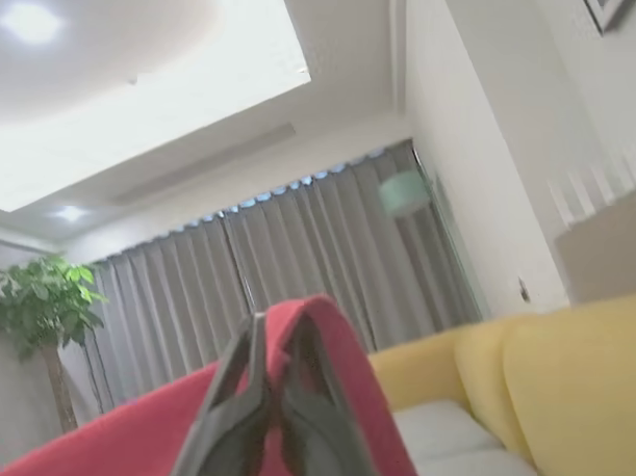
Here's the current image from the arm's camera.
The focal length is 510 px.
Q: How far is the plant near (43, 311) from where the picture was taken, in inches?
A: 122.7 inches
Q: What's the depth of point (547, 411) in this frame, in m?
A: 1.068 metres
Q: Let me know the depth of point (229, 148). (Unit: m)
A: 3.696 metres
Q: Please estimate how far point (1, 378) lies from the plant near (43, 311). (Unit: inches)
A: 19.4 inches
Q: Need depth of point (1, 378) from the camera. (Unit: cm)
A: 298.9 centimetres
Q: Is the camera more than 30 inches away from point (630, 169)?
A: Yes
